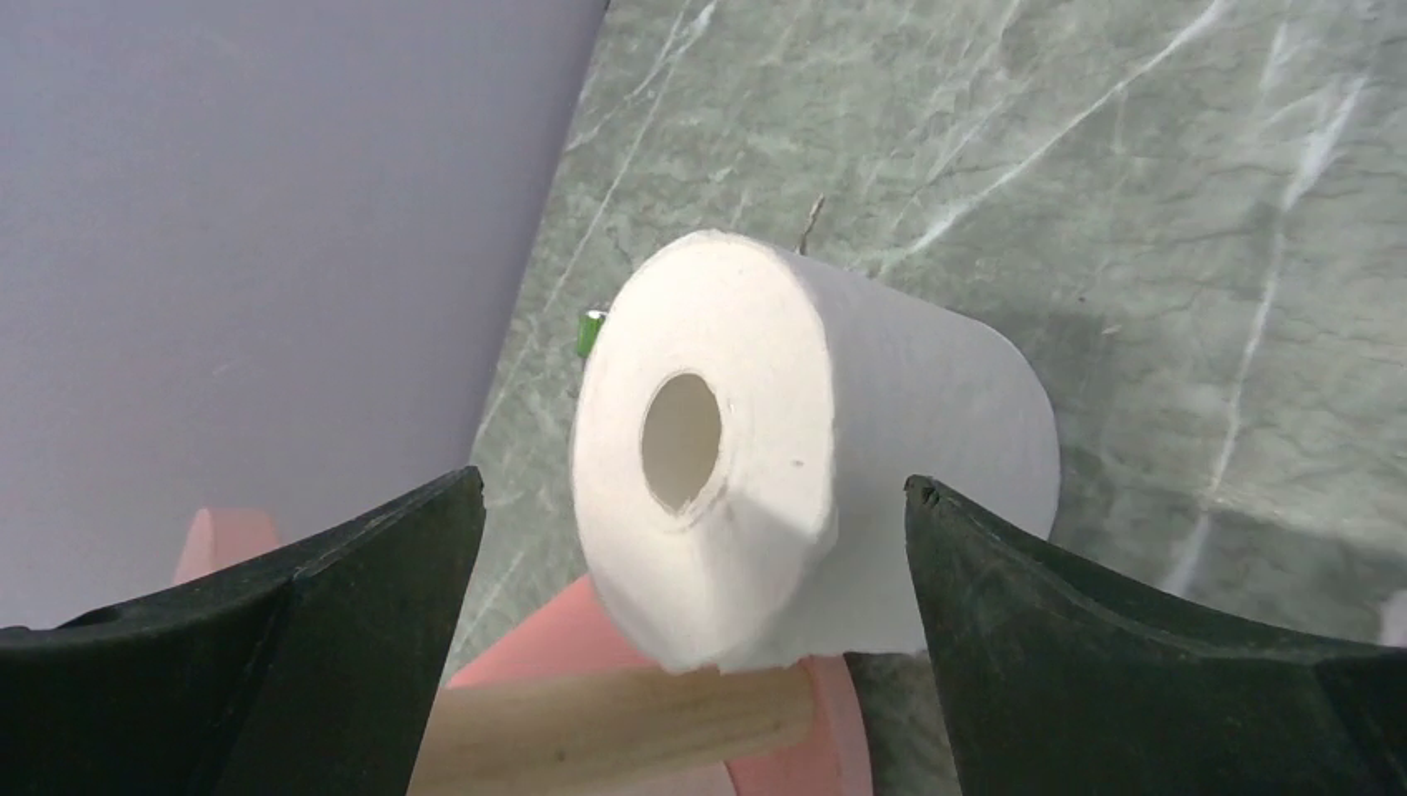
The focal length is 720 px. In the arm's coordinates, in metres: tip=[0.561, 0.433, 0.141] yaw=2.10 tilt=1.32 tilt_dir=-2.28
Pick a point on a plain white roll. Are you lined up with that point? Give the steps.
Plain white roll: at (788, 388)
Going straight down, the gripper lands at: (763, 493)
Offset right in the image: about 0.010 m
Offset up in the image: about 0.022 m
Image right, in the arm's axes = (cos(yaw), sin(yaw)) = (cos(2.10), sin(2.10)) = (-0.505, 0.863)
Image up, in the arm's axes = (-sin(yaw), cos(yaw)) = (-0.863, -0.505)
Move = offset right * image right + offset up * image up = 0.010 * (-0.505, 0.863) + 0.022 * (-0.863, -0.505) = (-0.024, -0.002) m
New position = tip + move = (0.561, 0.433) + (-0.024, -0.002) = (0.537, 0.431) m
Length of the move = sqrt((-0.024)^2 + (-0.002)^2) = 0.024 m
Lined up (within 0.02 m)? 0.024 >= 0.02, so no
